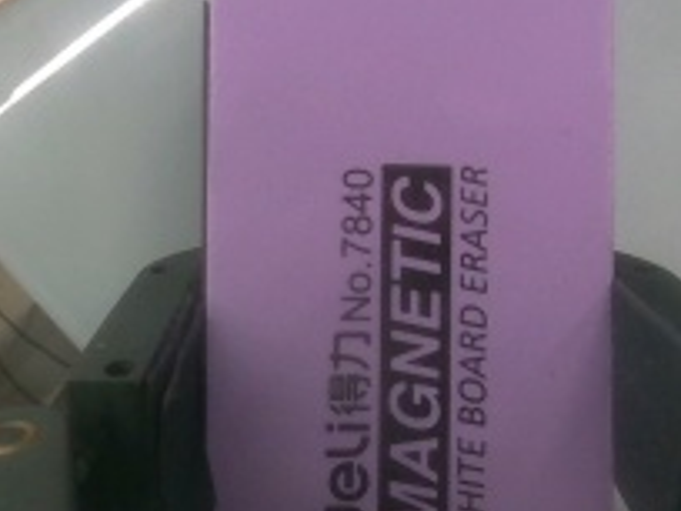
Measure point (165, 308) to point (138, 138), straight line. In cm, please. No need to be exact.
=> About 4 centimetres.
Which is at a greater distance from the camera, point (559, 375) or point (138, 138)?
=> Point (138, 138).
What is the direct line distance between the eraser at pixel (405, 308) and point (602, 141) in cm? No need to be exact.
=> About 3 centimetres.
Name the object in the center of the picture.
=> A purple whiteboard eraser
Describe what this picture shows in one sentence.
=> A close-up of a purple Deli magnetic whiteboard eraser with dark sideways lettering, in front of dark gripper parts and a pale, shiny surface.
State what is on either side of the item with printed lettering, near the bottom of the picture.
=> Dark gripper parts are on both the left and right sides of it.
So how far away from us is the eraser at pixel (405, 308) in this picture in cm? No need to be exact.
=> About 9 centimetres.
